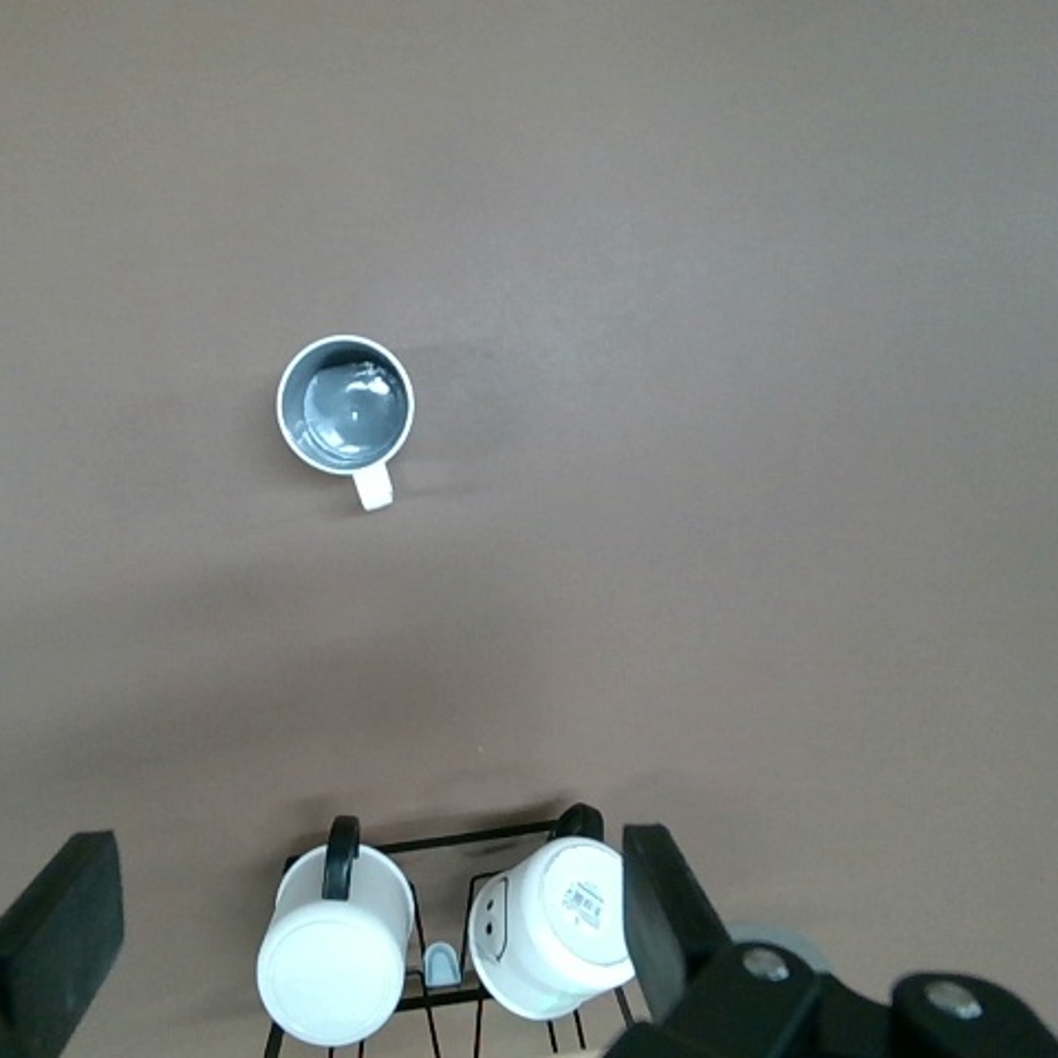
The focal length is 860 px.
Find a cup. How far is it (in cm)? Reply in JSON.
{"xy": [342, 924], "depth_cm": 49.6}
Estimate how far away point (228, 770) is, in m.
0.636
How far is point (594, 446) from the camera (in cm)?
61.0
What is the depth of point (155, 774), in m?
0.636
